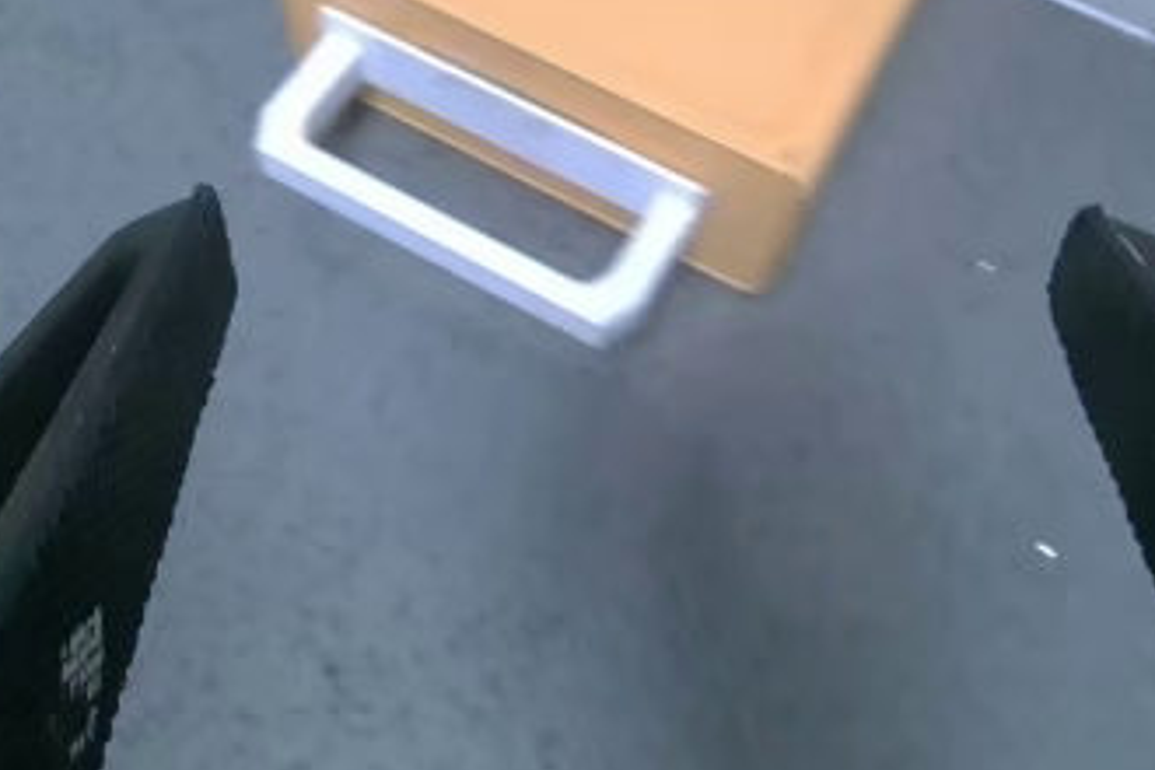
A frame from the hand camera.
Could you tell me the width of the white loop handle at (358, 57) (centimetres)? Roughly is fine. 6 centimetres
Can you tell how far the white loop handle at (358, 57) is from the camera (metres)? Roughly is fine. 0.40 metres
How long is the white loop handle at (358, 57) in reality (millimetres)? 146 millimetres
